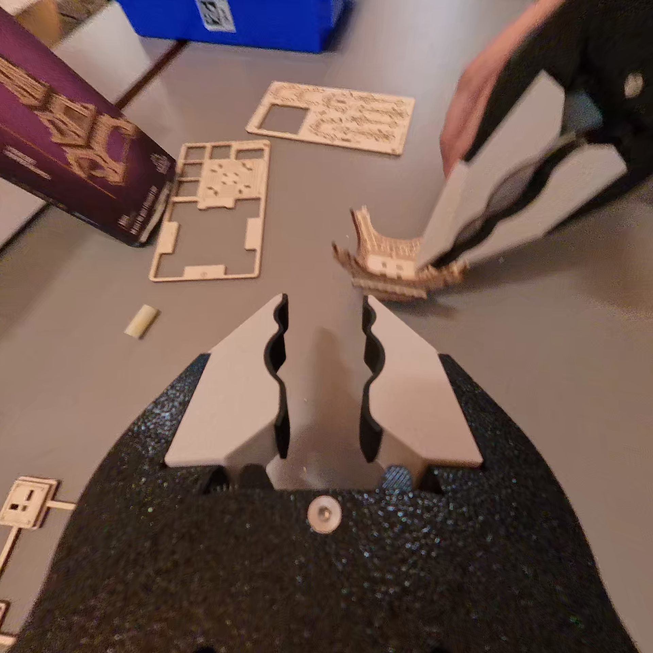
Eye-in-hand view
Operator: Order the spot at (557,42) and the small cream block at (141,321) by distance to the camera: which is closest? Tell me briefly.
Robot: Looks like the spot at (557,42).
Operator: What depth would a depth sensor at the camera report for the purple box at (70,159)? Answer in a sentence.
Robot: Its depth is about 196 mm.
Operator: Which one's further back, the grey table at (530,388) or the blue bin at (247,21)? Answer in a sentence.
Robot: The blue bin is deeper.
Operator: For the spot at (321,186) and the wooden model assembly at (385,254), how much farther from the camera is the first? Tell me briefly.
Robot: Around 70 mm, I think.
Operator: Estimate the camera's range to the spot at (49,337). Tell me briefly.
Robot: 210 mm from the camera.
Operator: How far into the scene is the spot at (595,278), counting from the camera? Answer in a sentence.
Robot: The spot at (595,278) sits about 212 mm away.
